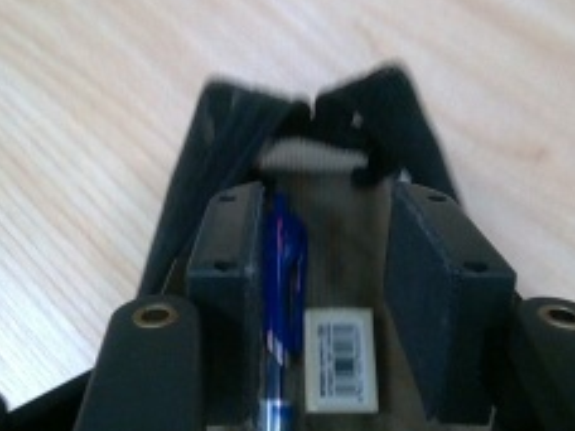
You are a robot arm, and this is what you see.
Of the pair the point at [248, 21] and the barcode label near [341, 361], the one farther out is the point at [248, 21].
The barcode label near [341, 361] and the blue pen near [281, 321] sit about 0.023 m from each other.
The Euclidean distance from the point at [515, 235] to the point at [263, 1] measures 0.150 m.
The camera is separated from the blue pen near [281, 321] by 0.183 m.
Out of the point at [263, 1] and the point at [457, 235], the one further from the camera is the point at [263, 1].
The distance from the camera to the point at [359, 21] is 0.244 m.
